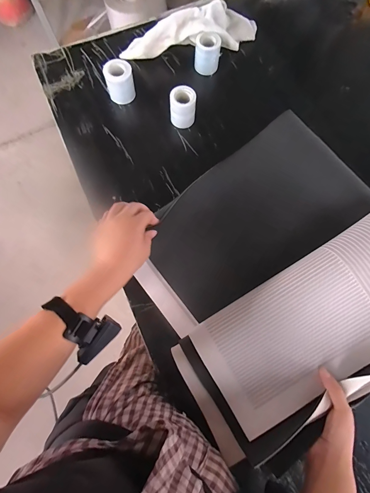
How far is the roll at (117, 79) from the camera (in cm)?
61.0
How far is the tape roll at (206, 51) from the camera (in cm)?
64.0
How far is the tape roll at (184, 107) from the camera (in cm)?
59.7
